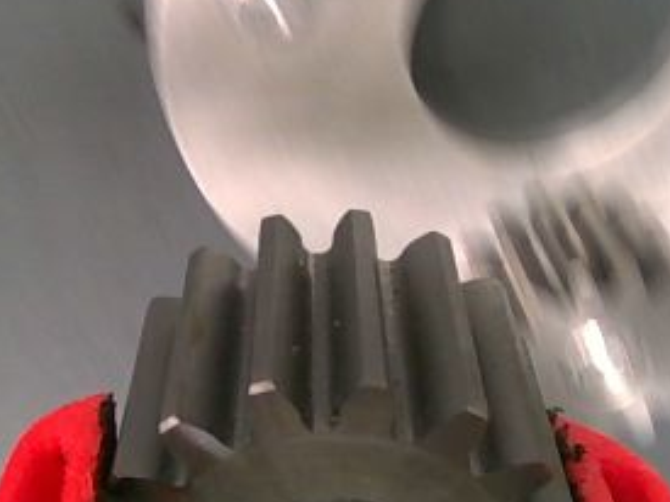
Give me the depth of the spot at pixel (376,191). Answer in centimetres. 18.8 cm
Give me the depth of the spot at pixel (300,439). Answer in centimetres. 7.8 cm
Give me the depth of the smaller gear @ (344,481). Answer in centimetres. 8.0 cm
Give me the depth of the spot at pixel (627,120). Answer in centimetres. 18.8 cm
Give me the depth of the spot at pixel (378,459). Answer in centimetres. 7.9 cm
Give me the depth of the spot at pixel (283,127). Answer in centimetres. 17.7 cm
